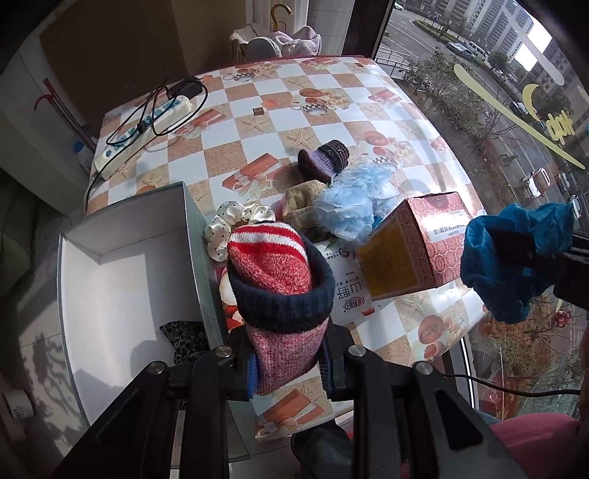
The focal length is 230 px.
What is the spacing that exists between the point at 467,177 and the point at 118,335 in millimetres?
723

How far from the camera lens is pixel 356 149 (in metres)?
0.361

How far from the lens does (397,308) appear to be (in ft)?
0.939

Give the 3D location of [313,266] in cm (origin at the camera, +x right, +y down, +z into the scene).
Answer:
(1.0, 0.6, 9.2)

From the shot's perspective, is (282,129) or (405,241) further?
(282,129)

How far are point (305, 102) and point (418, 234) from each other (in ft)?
1.239

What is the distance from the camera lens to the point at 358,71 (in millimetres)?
445

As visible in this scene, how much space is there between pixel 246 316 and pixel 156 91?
1.900ft

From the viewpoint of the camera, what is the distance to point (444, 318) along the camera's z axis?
0.279 meters

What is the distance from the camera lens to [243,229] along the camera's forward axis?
100 millimetres

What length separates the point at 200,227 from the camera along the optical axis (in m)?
0.251

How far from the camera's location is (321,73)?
1.408 feet

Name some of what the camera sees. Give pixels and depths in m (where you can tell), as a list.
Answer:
- purple knit sock (324,160): 0.296 m
- open grey box (110,280): 0.264 m
- white dotted scrunchie (236,225)

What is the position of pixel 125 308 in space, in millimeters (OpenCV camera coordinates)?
(-235, 83, 256)

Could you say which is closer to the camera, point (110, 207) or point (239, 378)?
point (239, 378)

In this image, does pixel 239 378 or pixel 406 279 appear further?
pixel 406 279

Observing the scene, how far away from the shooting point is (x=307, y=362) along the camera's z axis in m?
0.082

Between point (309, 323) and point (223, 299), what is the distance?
0.160m
